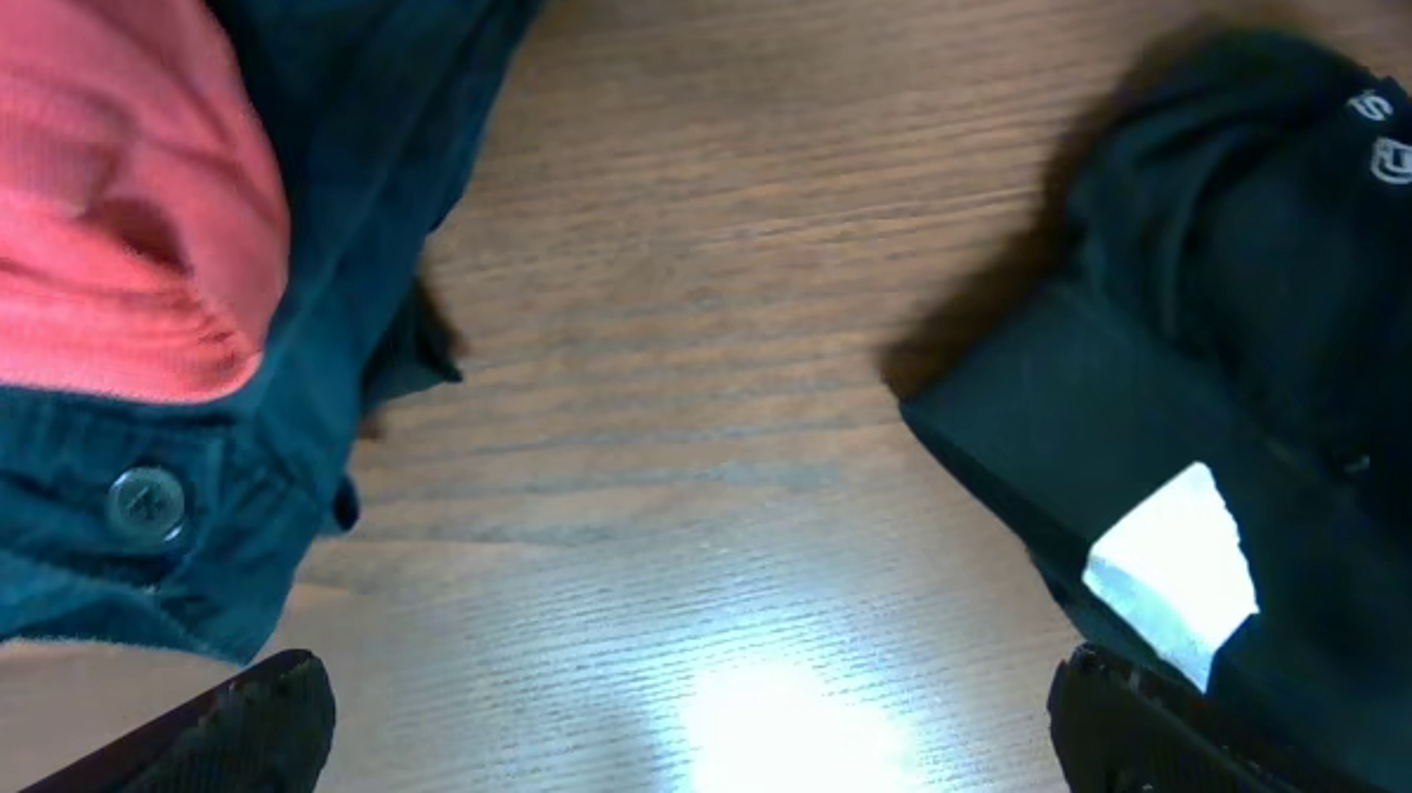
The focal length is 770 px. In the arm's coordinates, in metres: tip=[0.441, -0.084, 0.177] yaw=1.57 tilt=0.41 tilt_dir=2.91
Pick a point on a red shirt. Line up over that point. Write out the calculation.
Red shirt: at (76, 204)
Spot straight below the gripper: (641, 480)
Error right in the image ≈ -0.098 m
Error up in the image ≈ 0.066 m
Image right, in the arm's axes = (cos(yaw), sin(yaw)) = (cos(1.57), sin(1.57)) = (0.001, 1.000)
Image up, in the arm's axes = (-sin(yaw), cos(yaw)) = (-1.000, 0.001)
Move = error right × image right + error up × image up = -0.098 × (0.001, 1.000) + 0.066 × (-1.000, 0.001) = (-0.066, -0.098) m
Goal = tip + move = (0.441, -0.084) + (-0.066, -0.098) = (0.375, -0.182) m
Length of the move = √((-0.066)² + (-0.098)²) = 0.118 m
Already lined up (within 0.02 m)? 0.118 ≥ 0.02, so no
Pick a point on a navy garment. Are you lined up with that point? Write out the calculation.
Navy garment: at (289, 463)
Spot straight below the gripper: (641, 480)
Error right in the image ≈ -0.087 m
Error up in the image ≈ 0.016 m
Image right, in the arm's axes = (cos(yaw), sin(yaw)) = (cos(1.57), sin(1.57)) = (0.001, 1.000)
Image up, in the arm's axes = (-sin(yaw), cos(yaw)) = (-1.000, 0.001)
Move = error right × image right + error up × image up = -0.087 × (0.001, 1.000) + 0.016 × (-1.000, 0.001) = (-0.016, -0.087) m
Goal = tip + move = (0.441, -0.084) + (-0.016, -0.087) = (0.425, -0.171) m
Length of the move = √((-0.016)² + (-0.087)²) = 0.088 m
Lined up (within 0.02 m)? 0.088 ≥ 0.02, so no
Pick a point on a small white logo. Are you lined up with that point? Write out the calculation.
Small white logo: at (1396, 152)
Spot straight below the gripper: (641, 480)
Error right in the image ≈ 0.225 m
Error up in the image ≈ 0.108 m
Image right, in the arm's axes = (cos(yaw), sin(yaw)) = (cos(1.57), sin(1.57)) = (0.001, 1.000)
Image up, in the arm's axes = (-sin(yaw), cos(yaw)) = (-1.000, 0.001)
Move = error right × image right + error up × image up = 0.225 × (0.001, 1.000) + 0.108 × (-1.000, 0.001) = (-0.108, 0.225) m
Goal = tip + move = (0.441, -0.084) + (-0.108, 0.225) = (0.333, 0.141) m
Length of the move = √((-0.108)² + 0.225²) = 0.250 m
Lined up (within 0.02 m)? 0.250 ≥ 0.02, so no
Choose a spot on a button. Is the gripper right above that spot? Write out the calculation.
Button: at (147, 499)
Spot straight below the gripper: (641, 480)
Error right in the image ≈ -0.114 m
Error up in the image ≈ 0.009 m, ignoring height (the point only appears below the landing spot because of the viewpoint)
Image right, in the arm's axes = (cos(yaw), sin(yaw)) = (cos(1.57), sin(1.57)) = (0.001, 1.000)
Image up, in the arm's axes = (-sin(yaw), cos(yaw)) = (-1.000, 0.001)
Move = error right × image right + error up × image up = -0.114 × (0.001, 1.000) + 0.009 × (-1.000, 0.001) = (-0.009, -0.114) m
Goal = tip + move = (0.441, -0.084) + (-0.009, -0.114) = (0.432, -0.198) m
Length of the move = √((-0.009)² + (-0.114)²) = 0.114 m
Lined up (within 0.02 m)? 0.114 ≥ 0.02, so no
